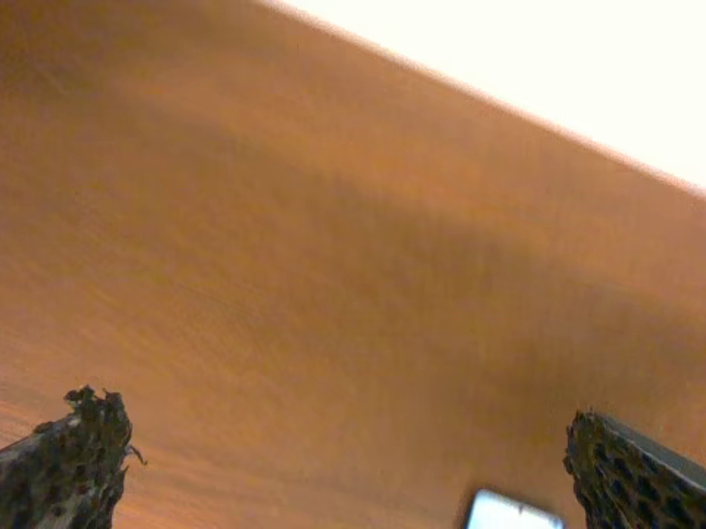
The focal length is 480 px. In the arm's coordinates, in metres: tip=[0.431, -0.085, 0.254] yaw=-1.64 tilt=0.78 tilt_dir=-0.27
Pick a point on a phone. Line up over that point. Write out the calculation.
Phone: at (496, 504)
Spot straight below the gripper: (284, 418)
Gap right in the image: about 0.164 m
Gap up in the image: about -0.062 m
Image right, in the arm's axes = (cos(yaw), sin(yaw)) = (cos(-1.64), sin(-1.64)) = (-0.069, -0.998)
Image up, in the arm's axes = (-sin(yaw), cos(yaw)) = (0.998, -0.069)
Move = gap right * image right + gap up * image up = 0.164 * (-0.069, -0.998) + (-0.062) * (0.998, -0.069) = (-0.073, -0.159) m
New position = tip + move = (0.431, -0.085) + (-0.073, -0.159) = (0.358, -0.244) m
Distance to move = sqrt((-0.073)^2 + (-0.159)^2) = 0.175 m
Already lined up (within 0.02 m)? 0.175 >= 0.02, so no
